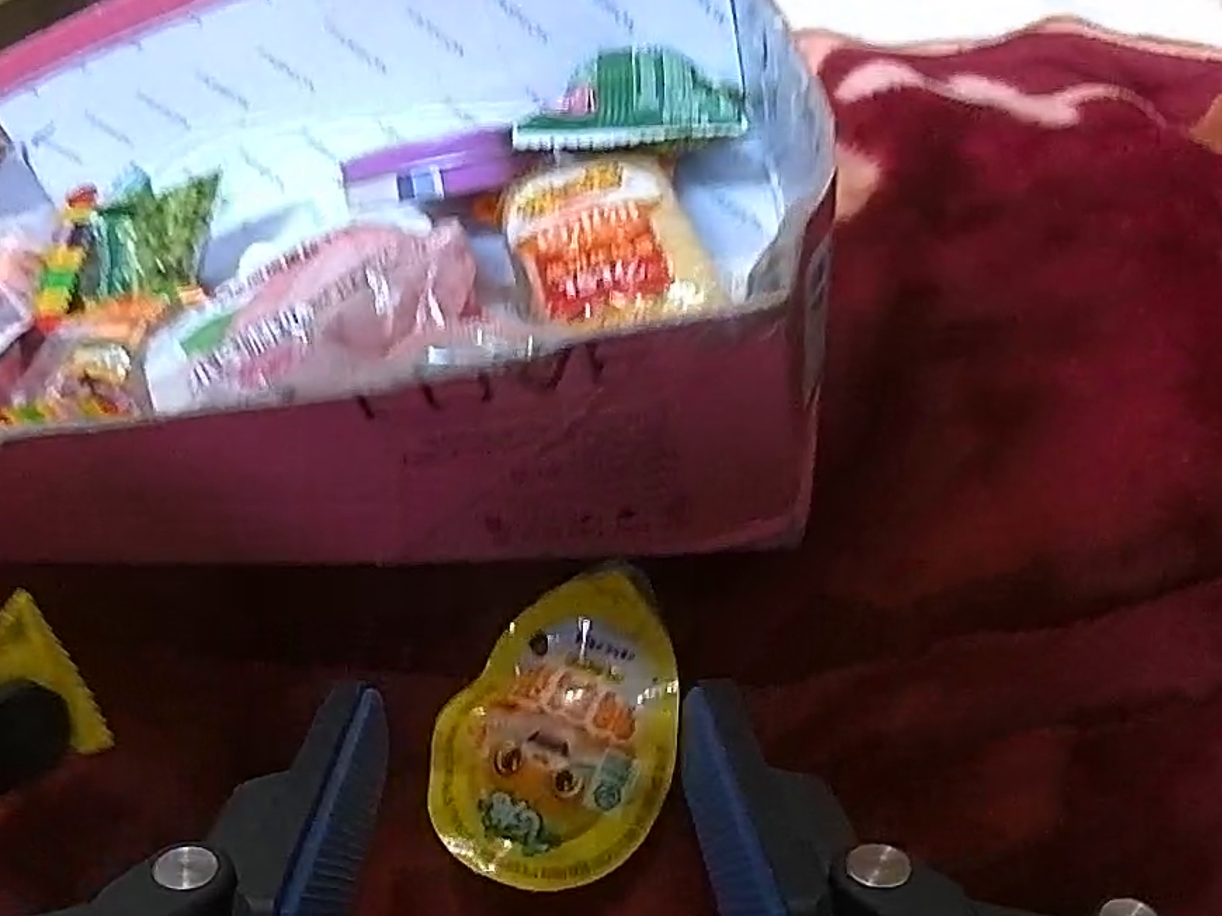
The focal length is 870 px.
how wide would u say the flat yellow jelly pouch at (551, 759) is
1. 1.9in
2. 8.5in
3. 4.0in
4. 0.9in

1.

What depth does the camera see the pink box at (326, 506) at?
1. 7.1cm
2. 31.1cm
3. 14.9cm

3.

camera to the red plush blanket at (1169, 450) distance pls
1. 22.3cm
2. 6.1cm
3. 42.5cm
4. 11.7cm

4.

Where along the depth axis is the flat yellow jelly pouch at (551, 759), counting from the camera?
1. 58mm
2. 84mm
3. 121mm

3.

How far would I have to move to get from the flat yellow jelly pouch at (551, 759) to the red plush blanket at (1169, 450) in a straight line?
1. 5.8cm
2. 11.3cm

2.

